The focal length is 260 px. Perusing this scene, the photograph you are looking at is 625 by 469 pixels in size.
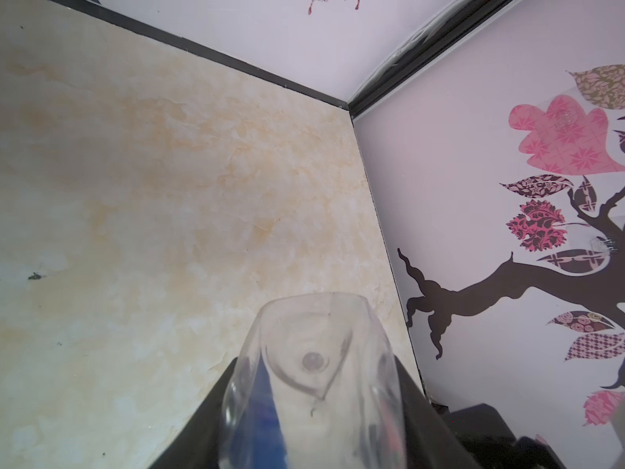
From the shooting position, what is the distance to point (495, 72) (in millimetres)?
492

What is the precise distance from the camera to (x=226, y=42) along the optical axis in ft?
1.457

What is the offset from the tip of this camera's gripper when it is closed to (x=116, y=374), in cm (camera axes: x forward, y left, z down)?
(15.9, 18.6, 7.8)

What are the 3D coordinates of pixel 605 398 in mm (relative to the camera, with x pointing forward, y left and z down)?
(437, -475, 248)

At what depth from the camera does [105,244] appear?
0.887 feet

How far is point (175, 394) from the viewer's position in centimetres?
28.3

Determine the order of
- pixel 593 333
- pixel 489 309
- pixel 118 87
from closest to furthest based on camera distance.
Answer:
pixel 118 87 → pixel 593 333 → pixel 489 309

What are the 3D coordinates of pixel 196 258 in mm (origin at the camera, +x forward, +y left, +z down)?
(327, 145, 27)

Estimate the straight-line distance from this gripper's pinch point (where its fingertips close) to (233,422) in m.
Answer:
0.031

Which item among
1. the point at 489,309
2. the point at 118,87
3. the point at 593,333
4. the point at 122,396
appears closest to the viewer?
the point at 122,396

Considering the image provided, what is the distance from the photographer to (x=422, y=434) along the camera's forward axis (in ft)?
0.204

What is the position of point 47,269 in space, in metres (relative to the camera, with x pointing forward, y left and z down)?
(0.239, 0.242, 0.030)

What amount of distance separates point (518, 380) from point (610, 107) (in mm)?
467

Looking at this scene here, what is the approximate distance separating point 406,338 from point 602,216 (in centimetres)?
39.0

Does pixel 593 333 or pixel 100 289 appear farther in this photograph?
pixel 593 333

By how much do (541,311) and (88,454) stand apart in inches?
26.01

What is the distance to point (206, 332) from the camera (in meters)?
0.316

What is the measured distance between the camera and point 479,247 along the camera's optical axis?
542 mm

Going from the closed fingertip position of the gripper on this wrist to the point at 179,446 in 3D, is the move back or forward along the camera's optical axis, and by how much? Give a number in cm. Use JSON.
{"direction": "back", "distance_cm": 3.6}

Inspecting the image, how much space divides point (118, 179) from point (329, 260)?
1.086 ft

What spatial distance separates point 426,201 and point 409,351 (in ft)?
1.039

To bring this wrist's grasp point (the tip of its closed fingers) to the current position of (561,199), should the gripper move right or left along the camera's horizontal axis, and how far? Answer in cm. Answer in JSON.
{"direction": "right", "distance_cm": 42.8}

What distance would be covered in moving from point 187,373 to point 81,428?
8.8 centimetres

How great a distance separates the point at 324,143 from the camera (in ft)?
1.828

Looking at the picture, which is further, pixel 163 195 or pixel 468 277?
pixel 468 277

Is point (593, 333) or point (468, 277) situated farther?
point (468, 277)

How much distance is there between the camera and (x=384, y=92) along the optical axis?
644 millimetres
